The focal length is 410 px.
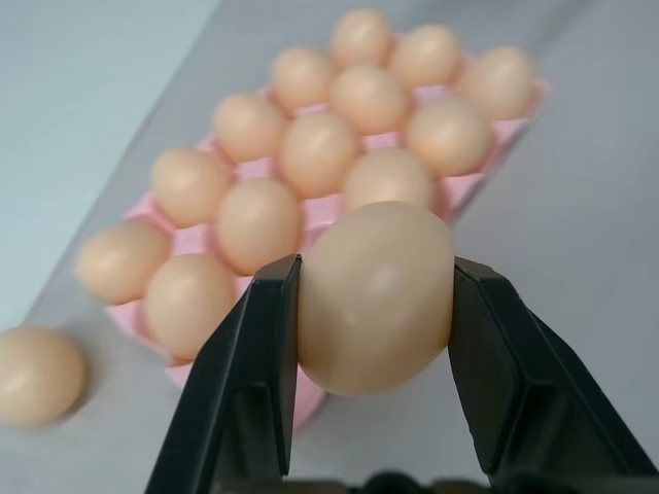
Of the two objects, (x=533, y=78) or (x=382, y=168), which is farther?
(x=533, y=78)

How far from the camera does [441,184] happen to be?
0.178m

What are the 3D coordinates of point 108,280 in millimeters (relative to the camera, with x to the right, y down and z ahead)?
(-93, 13, 171)

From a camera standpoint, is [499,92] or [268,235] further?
[499,92]

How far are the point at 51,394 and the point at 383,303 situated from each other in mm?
162

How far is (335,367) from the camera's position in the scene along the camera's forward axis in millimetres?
88

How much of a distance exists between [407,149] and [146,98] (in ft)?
0.766

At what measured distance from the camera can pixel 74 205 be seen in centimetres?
25.6

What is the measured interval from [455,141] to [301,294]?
11.3 cm

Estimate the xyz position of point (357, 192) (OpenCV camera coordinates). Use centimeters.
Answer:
(1.1, -2.2, 15.9)

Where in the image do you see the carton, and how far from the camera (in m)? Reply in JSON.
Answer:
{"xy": [310, 211], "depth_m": 0.177}

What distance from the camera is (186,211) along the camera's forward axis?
0.189m

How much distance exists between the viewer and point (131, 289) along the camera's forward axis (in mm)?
173

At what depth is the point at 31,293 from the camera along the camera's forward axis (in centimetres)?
22.3

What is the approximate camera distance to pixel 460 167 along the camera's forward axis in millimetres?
175

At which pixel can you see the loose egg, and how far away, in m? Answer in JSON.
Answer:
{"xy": [39, 375], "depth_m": 0.167}

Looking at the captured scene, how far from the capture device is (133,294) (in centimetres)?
17.3

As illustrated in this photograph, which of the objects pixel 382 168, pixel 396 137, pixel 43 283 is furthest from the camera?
pixel 43 283
